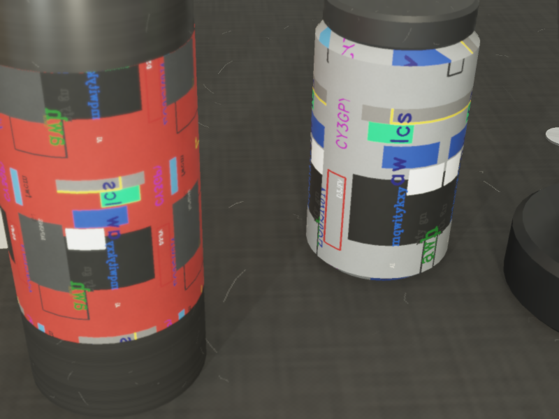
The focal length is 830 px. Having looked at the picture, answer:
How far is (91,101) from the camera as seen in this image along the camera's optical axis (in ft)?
0.851

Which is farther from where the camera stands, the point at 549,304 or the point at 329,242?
the point at 329,242

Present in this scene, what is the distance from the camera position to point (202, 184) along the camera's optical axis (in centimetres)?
49.0

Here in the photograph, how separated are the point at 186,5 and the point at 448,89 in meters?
0.136

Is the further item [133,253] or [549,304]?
[549,304]

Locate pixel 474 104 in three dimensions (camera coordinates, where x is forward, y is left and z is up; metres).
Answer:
(0.591, -0.139, 0.075)

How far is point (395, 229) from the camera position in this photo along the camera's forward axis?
39.1cm

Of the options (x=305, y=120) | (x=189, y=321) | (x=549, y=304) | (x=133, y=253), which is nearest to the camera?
(x=133, y=253)

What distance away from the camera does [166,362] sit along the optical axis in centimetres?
33.0

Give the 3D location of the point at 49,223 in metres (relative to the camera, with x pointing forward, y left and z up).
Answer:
(0.285, 0.079, -0.005)

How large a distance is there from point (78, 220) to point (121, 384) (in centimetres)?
7.8

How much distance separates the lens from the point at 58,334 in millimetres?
314

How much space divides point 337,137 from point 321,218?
0.049m

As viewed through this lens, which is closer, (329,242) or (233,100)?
(329,242)

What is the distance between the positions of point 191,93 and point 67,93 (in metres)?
0.048

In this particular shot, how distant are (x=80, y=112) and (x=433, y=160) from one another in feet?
0.576

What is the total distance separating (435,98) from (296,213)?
0.435 ft

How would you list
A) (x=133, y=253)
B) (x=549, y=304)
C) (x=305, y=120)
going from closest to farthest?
(x=133, y=253), (x=549, y=304), (x=305, y=120)

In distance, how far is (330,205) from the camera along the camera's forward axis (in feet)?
1.305

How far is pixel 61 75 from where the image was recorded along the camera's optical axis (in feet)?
0.832

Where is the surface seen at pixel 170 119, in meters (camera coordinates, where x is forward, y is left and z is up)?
(0.280, 0.037, 0.030)

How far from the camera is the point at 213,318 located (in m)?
0.387

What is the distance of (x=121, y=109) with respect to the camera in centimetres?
26.4
